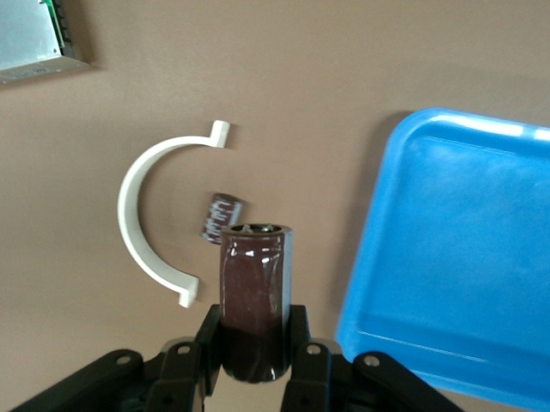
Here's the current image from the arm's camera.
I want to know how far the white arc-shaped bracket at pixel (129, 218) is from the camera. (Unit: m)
0.348 m.

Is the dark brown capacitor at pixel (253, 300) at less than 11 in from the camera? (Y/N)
Y

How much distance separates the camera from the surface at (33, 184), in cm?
Somewhere near 37.2 cm.

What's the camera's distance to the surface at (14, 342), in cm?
That's 42.8 cm.

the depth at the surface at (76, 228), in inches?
Approximately 14.9 in.

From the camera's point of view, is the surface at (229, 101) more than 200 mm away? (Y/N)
Y

